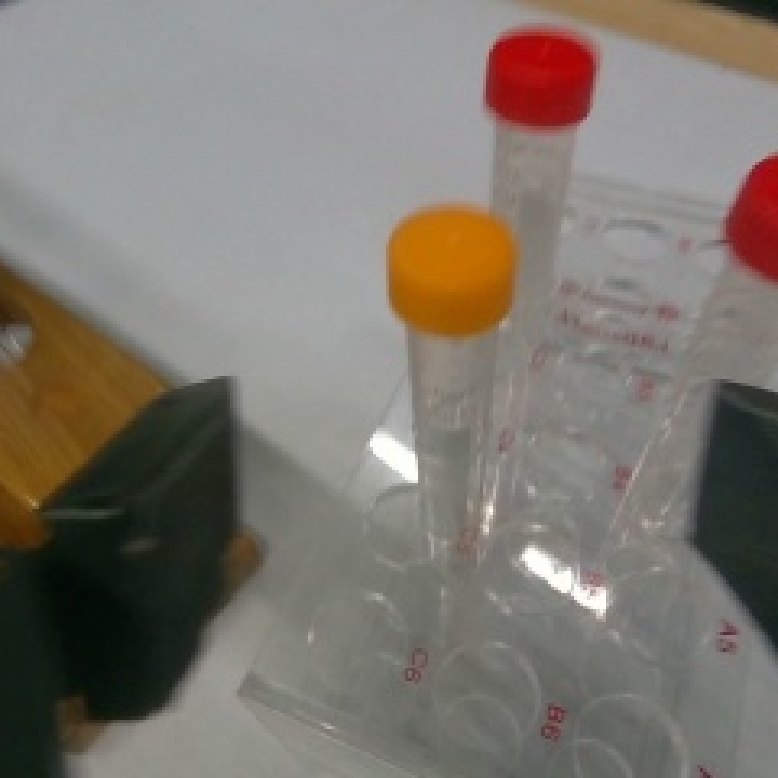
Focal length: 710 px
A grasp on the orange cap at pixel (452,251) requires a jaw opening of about 0.019 m.
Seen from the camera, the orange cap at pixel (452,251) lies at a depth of 0.109 m.
